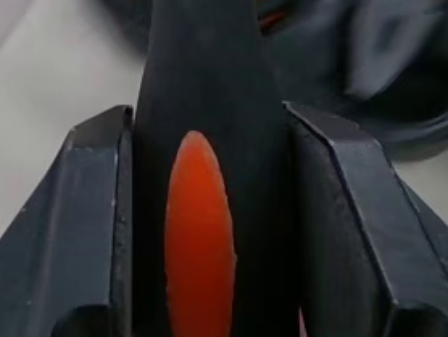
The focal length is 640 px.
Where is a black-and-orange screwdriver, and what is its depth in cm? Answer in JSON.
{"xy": [205, 237], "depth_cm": 7.6}
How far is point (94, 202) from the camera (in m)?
0.068
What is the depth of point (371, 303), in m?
0.060
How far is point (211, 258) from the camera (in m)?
0.076
